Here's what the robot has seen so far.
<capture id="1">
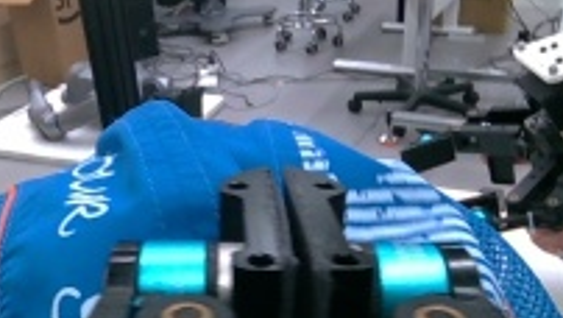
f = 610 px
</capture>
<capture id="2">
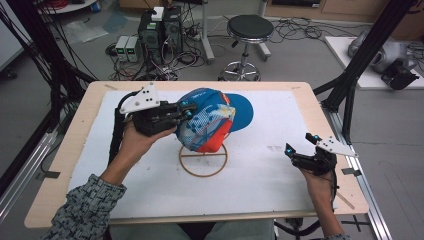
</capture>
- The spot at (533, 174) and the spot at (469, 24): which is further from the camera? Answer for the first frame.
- the spot at (469, 24)
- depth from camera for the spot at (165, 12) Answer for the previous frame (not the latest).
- 3.8 m
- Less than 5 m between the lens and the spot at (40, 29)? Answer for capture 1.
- yes
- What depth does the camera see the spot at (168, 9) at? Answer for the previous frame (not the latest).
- 3.8 m
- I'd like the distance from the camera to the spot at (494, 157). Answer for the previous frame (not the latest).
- 0.5 m
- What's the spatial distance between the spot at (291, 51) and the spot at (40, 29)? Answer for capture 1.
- 1.3 m
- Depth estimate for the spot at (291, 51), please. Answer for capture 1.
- 3.3 m
